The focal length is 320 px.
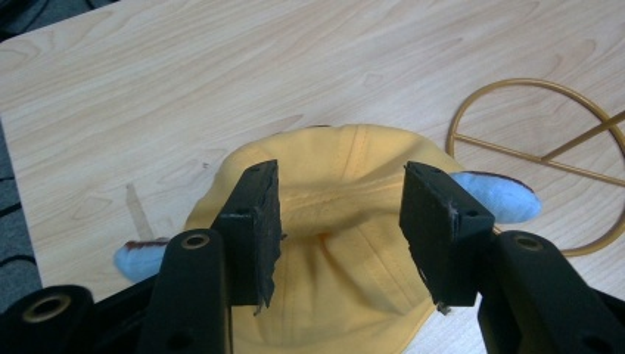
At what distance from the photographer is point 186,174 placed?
0.869 ft

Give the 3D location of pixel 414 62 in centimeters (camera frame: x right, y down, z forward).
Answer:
(9.7, -10.9, 30.2)

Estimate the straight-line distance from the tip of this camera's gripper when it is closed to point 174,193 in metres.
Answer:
0.19

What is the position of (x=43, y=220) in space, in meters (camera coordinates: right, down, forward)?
(-0.213, 0.034, 0.252)

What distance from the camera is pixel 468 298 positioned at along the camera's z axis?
0.254ft

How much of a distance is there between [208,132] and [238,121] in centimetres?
2.7

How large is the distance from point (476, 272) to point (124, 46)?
0.35 m

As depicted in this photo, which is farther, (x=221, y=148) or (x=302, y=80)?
(x=302, y=80)

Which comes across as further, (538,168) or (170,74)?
(170,74)

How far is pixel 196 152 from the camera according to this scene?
27.1 cm

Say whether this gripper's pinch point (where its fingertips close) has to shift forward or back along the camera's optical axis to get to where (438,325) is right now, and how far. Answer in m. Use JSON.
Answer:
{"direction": "forward", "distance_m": 0.119}

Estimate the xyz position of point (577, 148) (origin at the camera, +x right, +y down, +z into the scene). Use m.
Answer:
(0.232, -0.026, 0.278)

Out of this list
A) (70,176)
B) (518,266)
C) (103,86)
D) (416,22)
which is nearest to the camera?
(518,266)

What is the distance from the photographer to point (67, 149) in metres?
0.27

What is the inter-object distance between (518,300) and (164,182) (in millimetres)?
260

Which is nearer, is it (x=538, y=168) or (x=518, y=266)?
(x=518, y=266)

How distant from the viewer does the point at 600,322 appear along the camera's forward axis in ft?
0.16

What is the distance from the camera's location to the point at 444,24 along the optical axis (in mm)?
316

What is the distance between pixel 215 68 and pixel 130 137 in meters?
0.10

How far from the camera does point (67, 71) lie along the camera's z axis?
11.55 inches

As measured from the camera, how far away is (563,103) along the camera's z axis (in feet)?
0.96

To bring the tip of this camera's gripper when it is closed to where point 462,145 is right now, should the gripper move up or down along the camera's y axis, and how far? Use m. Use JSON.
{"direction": "up", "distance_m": 0.035}

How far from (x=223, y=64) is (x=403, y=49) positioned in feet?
0.56

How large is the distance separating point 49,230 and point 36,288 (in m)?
0.78

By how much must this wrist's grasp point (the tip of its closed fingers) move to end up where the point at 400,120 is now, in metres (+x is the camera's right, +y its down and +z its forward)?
(0.068, -0.058, 0.170)

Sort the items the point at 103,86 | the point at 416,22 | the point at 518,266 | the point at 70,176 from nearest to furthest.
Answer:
the point at 518,266 < the point at 70,176 < the point at 103,86 < the point at 416,22

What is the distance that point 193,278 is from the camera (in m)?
0.06
